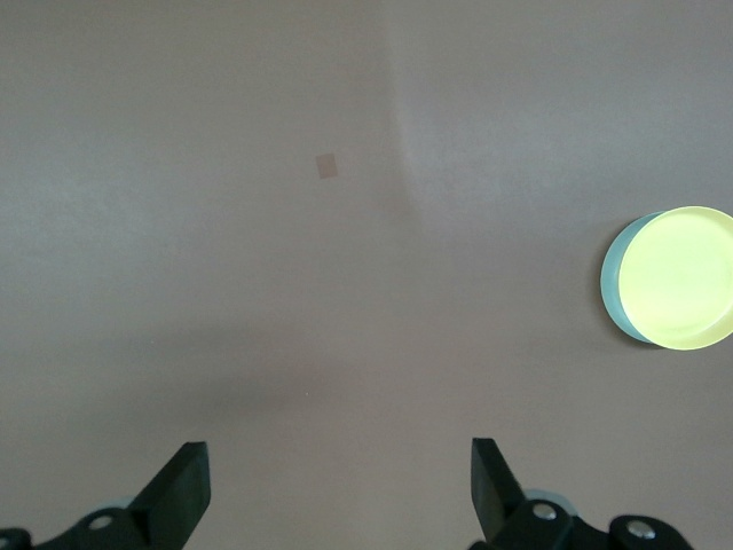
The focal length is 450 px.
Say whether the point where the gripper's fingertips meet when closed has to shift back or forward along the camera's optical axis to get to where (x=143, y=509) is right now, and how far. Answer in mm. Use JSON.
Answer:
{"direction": "back", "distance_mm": 51}

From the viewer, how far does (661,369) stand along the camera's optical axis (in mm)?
614

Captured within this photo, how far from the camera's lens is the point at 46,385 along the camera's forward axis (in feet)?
1.970

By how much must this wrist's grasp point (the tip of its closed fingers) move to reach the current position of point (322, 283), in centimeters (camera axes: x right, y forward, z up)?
(-5.3, 42.7, 5.7)

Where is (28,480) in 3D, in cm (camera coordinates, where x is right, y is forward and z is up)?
(-47.6, 61.4, -28.0)

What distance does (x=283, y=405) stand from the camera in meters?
0.609

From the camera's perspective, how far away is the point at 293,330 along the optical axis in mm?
598

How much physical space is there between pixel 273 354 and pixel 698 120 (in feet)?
2.105

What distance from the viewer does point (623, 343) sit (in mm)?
609

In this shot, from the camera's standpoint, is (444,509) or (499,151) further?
(444,509)

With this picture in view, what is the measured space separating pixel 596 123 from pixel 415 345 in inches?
14.82

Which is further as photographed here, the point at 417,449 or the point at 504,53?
the point at 417,449

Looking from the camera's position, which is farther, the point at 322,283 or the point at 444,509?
the point at 444,509

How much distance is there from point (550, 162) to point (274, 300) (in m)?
0.408

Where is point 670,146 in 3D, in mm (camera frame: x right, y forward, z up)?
(396, 580, 177)

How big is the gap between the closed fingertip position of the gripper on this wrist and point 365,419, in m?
0.468

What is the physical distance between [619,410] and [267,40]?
0.685m

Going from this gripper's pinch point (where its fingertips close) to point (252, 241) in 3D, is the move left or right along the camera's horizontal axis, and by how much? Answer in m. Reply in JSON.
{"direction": "left", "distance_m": 0.144}

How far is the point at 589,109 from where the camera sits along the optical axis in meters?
0.573

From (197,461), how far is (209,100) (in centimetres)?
53.3

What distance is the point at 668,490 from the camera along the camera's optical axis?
63.3 centimetres

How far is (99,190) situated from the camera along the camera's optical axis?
57.3 cm

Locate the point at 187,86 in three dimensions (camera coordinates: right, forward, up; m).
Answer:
(-0.233, 0.561, 0.246)

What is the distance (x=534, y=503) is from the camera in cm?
10.8

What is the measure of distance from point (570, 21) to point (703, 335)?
17.65 inches
